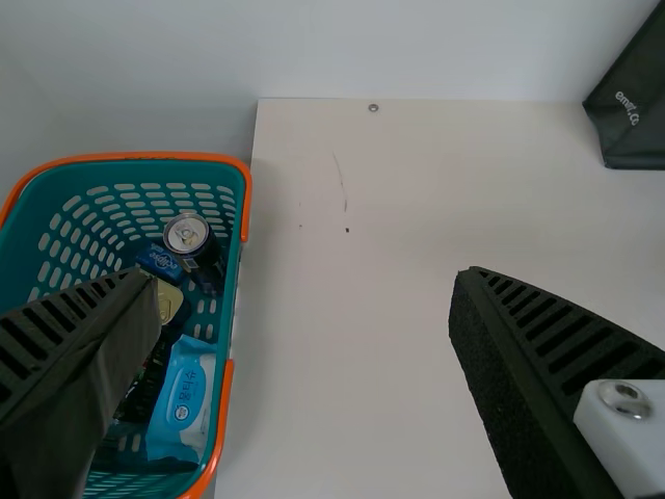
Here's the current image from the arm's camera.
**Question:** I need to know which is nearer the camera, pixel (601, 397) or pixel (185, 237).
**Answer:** pixel (601, 397)

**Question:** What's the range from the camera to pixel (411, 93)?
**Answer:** 0.597 metres

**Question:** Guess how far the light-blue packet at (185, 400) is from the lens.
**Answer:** 0.489 metres

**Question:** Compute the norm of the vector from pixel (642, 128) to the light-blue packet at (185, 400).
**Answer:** 0.652 metres

